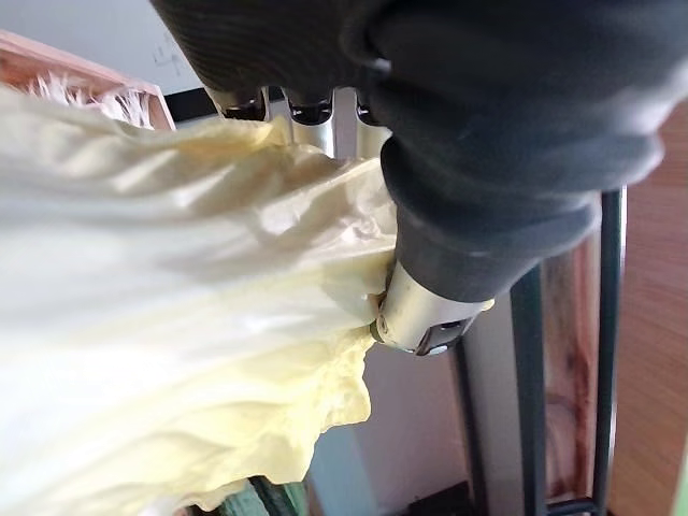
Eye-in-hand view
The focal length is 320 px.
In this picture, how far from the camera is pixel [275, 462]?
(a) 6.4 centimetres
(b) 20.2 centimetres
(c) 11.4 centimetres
c

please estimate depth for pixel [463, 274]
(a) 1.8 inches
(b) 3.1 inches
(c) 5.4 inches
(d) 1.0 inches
b

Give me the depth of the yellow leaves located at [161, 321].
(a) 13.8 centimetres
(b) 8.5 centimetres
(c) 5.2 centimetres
b

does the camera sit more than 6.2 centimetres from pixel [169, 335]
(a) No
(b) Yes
b

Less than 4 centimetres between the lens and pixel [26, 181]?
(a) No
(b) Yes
a

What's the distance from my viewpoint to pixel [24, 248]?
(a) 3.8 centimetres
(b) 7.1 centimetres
b

